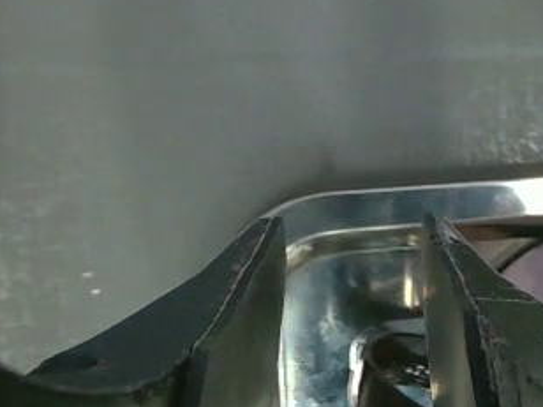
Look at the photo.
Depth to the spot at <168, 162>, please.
18.6 cm

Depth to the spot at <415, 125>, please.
18.4 cm

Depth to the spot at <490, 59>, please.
18.0 cm

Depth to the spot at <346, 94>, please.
18.2 cm

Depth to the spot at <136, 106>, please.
18.2 cm

